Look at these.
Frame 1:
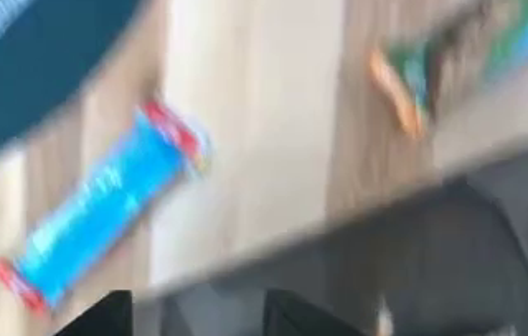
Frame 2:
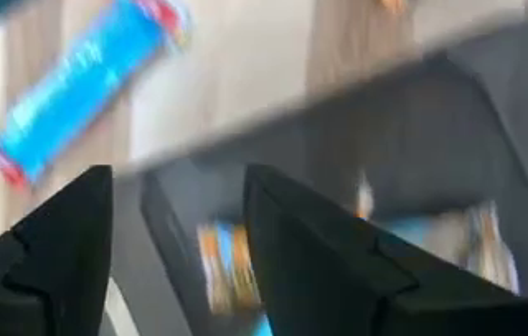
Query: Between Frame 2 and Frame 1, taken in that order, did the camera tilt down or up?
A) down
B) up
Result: B
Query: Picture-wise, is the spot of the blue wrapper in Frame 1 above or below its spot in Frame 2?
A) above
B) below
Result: B
